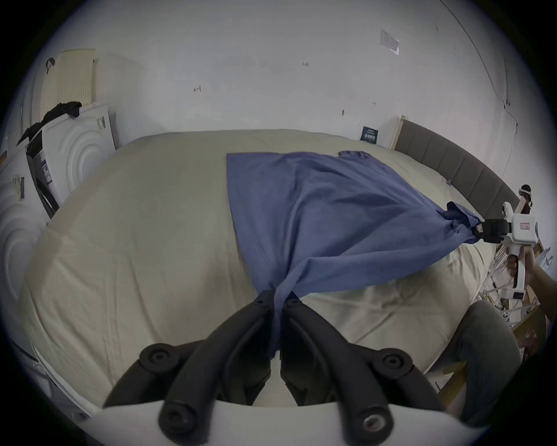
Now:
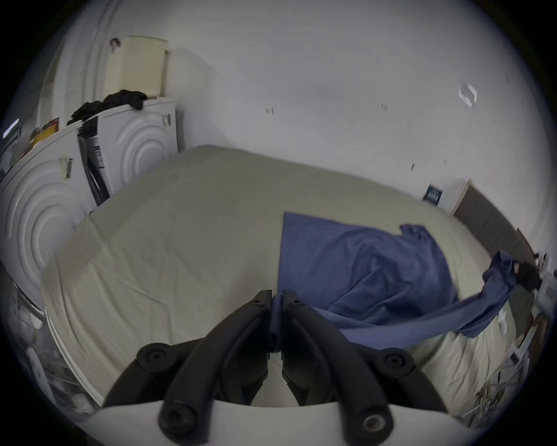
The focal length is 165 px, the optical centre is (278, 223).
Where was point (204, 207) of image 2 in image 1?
[150, 172]
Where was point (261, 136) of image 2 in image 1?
[192, 115]
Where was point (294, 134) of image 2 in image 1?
[223, 104]
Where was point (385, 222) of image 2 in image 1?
[323, 150]
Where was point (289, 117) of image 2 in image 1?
[216, 90]
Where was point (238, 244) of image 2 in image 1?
[187, 184]
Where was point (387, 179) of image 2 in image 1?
[320, 127]
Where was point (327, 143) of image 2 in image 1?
[256, 106]
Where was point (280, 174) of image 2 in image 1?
[216, 137]
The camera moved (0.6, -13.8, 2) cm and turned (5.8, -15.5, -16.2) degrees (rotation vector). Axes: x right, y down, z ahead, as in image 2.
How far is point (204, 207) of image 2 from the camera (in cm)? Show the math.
Match in image 1: (150, 172)
Lens distortion: too large to triangulate
Depth by eye ~ 43.2 cm
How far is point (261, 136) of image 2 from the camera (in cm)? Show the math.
Match in image 1: (192, 115)
Lens distortion: too large to triangulate
Depth by eye ~ 91.1 cm
